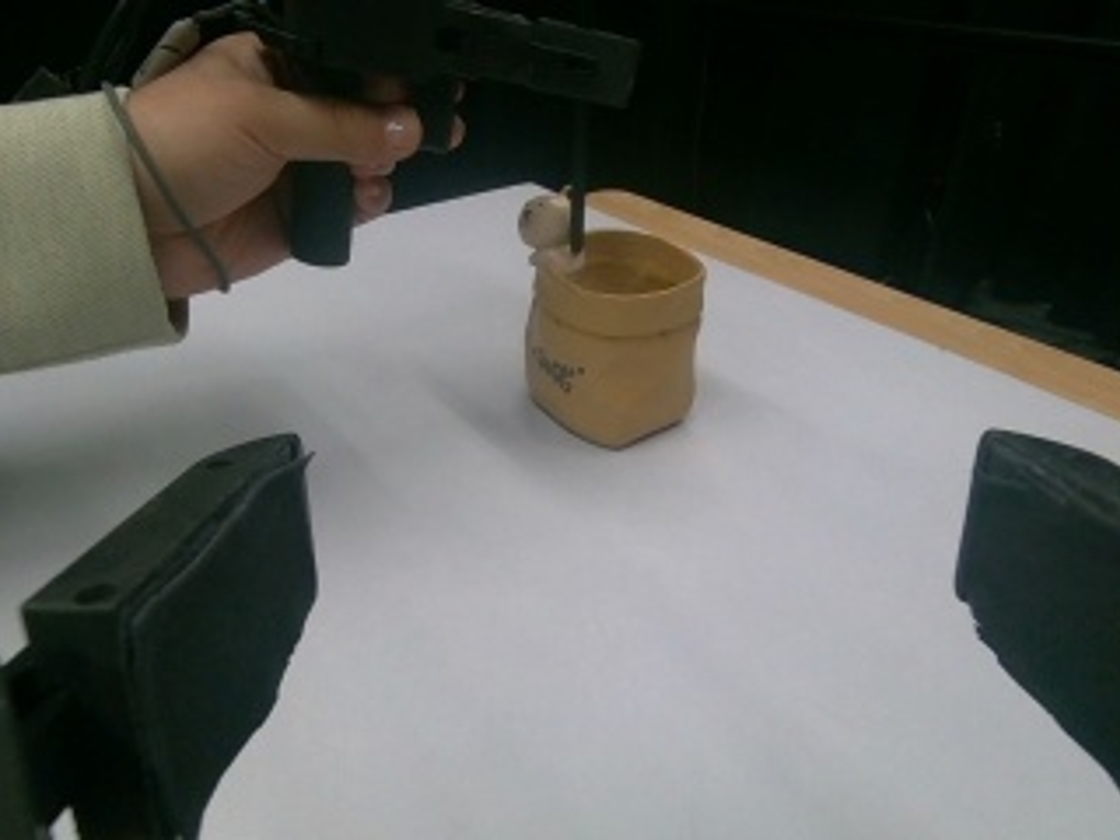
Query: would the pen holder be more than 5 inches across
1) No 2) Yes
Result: 1) No
